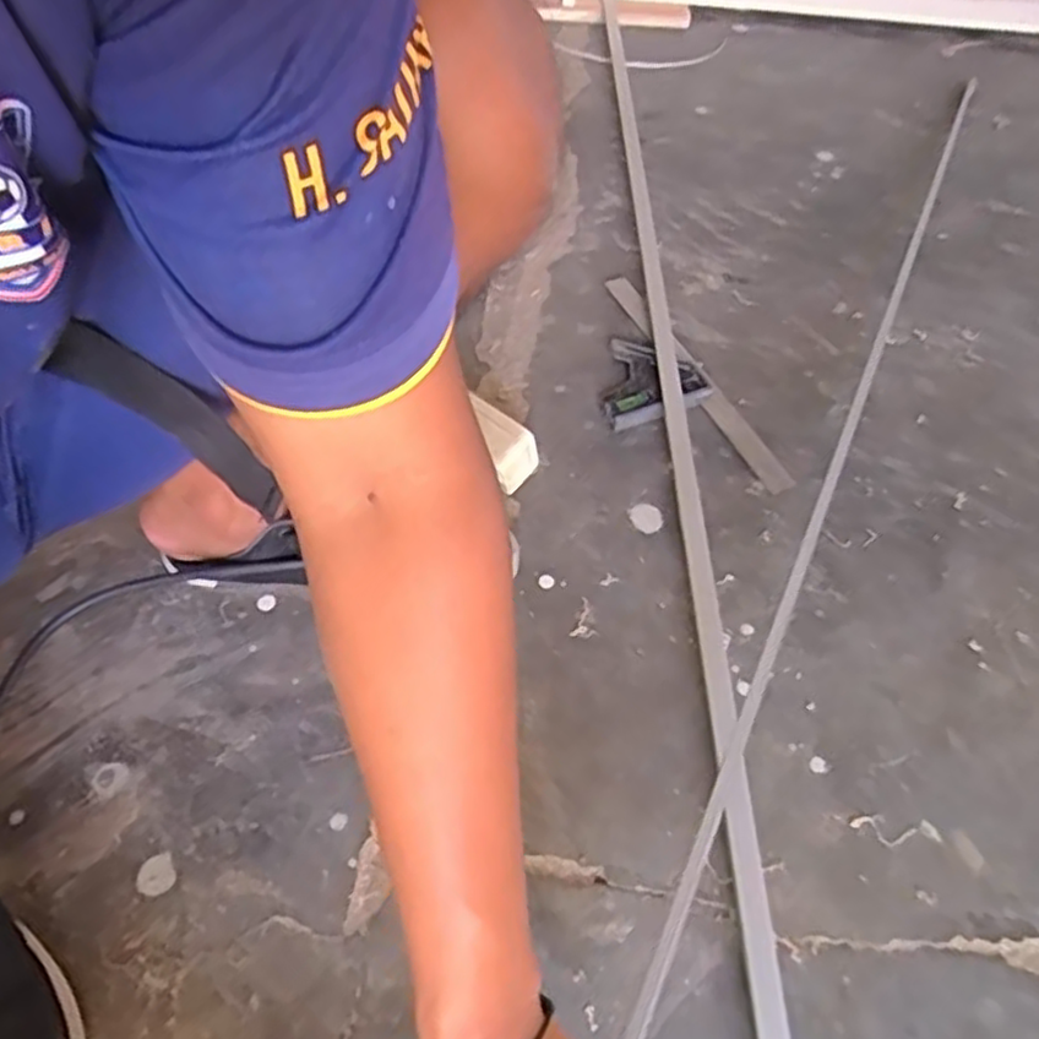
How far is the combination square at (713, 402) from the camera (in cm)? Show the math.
Edge pixels: (614, 279), (785, 491)
True size ≈ 25.5 cm
Size in the image = sqrt((785 - 614)^2 + (491 - 279)^2) = 272 px
Focal length ≈ 820 px
Distance = focal length * true size / size in the image = 820 * 25.5 / 272 = 76.9 cm
